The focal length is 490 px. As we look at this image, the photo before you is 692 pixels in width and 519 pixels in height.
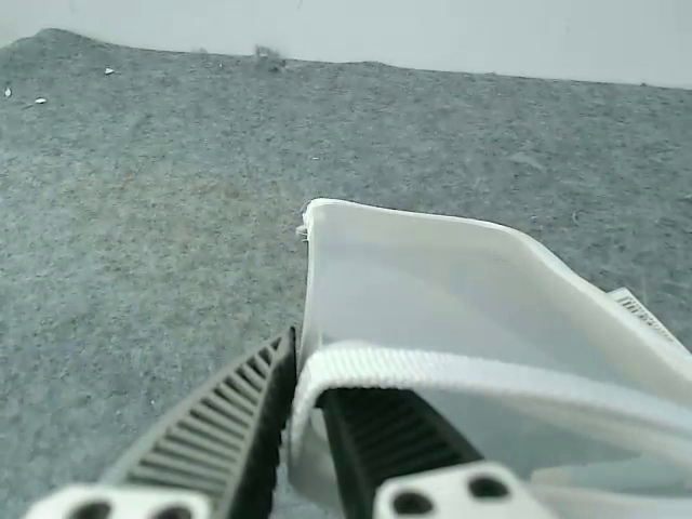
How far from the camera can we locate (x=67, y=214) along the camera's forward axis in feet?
1.350

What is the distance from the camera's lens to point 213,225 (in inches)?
15.74

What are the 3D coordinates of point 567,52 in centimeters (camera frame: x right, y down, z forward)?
(24.1, -23.5, 53.6)

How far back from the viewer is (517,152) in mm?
452

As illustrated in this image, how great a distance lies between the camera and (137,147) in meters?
0.466

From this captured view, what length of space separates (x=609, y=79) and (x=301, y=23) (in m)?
0.355

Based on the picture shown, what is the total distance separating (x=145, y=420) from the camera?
29.8 centimetres

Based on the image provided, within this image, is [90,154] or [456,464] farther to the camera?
[90,154]

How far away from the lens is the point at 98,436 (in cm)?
29.2

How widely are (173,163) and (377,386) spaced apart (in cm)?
40.2

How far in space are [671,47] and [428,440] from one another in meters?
0.594

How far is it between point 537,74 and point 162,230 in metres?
0.443

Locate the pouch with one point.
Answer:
(454, 293)

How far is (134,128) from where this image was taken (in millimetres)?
486

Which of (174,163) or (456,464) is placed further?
(174,163)

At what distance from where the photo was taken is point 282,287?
366 millimetres

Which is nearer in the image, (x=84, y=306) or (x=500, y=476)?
(x=500, y=476)

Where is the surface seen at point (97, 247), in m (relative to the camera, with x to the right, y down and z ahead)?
(-0.197, -0.016, 0.388)
